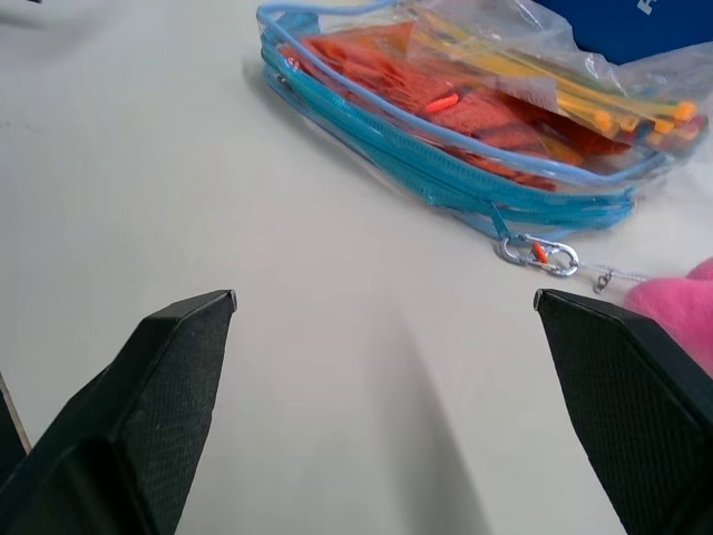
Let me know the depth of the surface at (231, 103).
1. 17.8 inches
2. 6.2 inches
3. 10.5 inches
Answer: 3
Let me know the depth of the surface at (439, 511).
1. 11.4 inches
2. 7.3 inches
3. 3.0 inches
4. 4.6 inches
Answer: 4
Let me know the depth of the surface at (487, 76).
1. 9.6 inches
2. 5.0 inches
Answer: 1
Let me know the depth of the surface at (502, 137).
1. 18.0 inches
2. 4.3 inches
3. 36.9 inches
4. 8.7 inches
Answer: 4
